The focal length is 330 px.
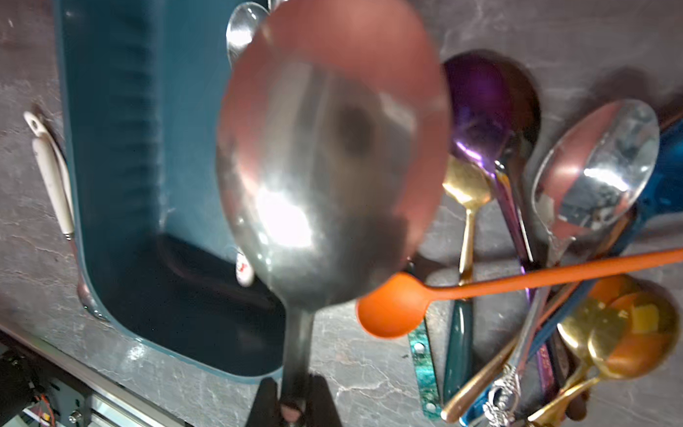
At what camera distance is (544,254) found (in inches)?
8.20

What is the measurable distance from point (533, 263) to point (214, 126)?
213 millimetres

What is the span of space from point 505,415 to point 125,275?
0.261 m

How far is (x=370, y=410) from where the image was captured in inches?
10.50

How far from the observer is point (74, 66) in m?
0.168

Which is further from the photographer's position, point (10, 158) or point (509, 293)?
point (10, 158)

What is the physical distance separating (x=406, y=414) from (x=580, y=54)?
0.783ft

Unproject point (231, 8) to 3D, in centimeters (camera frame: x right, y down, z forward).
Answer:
(-7.0, -12.0, 19.8)

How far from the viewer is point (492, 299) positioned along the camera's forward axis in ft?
0.736

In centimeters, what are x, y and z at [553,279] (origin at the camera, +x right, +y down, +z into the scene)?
(11.1, 3.3, 19.7)

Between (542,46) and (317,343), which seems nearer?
(542,46)

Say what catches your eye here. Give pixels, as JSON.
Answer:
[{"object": "big silver spoon", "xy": [330, 141]}]

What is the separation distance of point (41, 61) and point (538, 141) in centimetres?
36.5

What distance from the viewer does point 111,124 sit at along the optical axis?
0.195 meters

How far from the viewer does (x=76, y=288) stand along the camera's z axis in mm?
301

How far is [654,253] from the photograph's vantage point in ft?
0.617

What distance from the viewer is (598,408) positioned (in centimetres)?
23.0

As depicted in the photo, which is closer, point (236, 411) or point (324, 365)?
point (324, 365)
